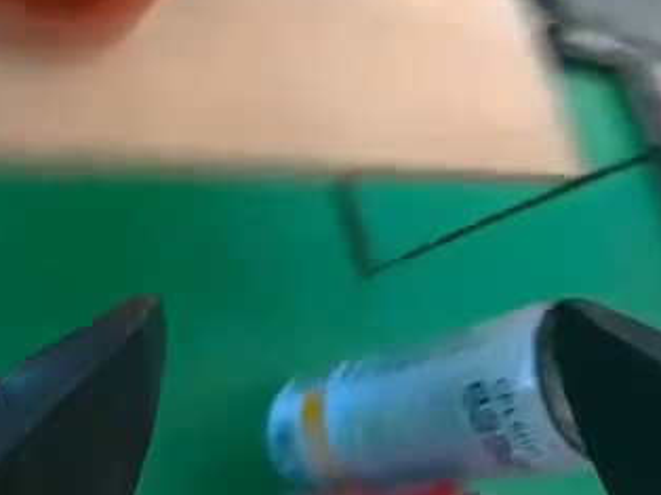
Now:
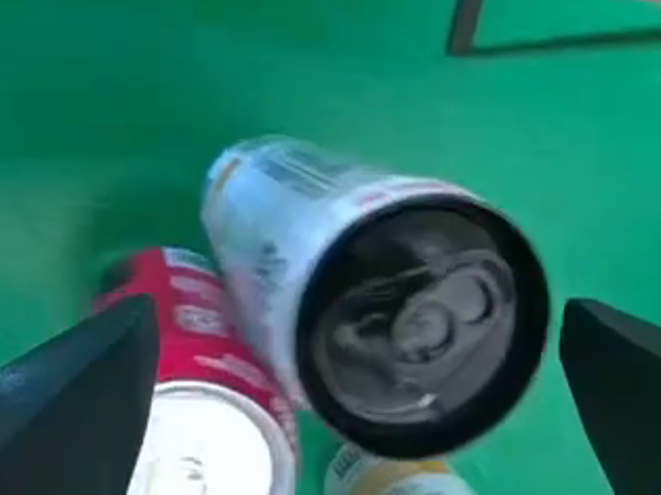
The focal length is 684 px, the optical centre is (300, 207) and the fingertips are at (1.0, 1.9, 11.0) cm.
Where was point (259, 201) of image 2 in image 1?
[410, 383]
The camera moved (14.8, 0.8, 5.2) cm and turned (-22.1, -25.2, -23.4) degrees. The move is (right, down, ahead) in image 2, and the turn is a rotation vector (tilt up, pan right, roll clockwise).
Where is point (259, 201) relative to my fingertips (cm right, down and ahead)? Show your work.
Match in image 1: (410, 383)
Lens distortion: small
With the camera's turn undone = (410, 383) rotated by (22.1, 25.2, 23.4) degrees = (709, 225)
Disparity in x = 709 - 259 = 450 px
Pixels from centre = 709 - 300 = 409 px
Depth = (focal length × move right - pixels from centre × move ahead) / disparity = (684 × 14.8 - 409 × 5.2) / 450 = (10123.2 - 2126.8) / 450 = 7996.4 / 450 = 17.8 cm
Right of the camera = (x - centre x) × depth / focal length = (259 - 300) × 17.8 / 684 = -1.1 cm
Down from the camera = (y - centre y) × depth / focal length = (201 - 207) × 17.8 / 684 = -0.2 cm
Offset = (right, down, depth) - fingertips = (-1.1, -0.2, 17.8) - (1.0, 1.9, 11.0) = (-2.1, -2.1, 6.8) cm
Between the fingers? no
